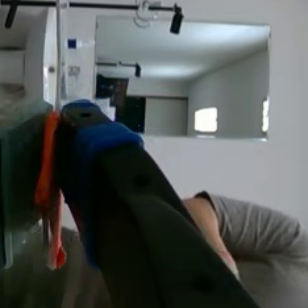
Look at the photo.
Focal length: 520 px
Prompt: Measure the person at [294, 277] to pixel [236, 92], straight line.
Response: 6.1 feet or so.

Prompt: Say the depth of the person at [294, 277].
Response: 3.4 feet or so.

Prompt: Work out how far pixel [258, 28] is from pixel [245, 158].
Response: approx 2.1 feet

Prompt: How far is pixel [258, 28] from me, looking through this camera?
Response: About 8.3 feet from the camera.

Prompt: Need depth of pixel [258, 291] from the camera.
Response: About 3.4 feet.

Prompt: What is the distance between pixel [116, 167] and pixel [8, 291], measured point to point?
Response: Estimated: 3.5 feet.

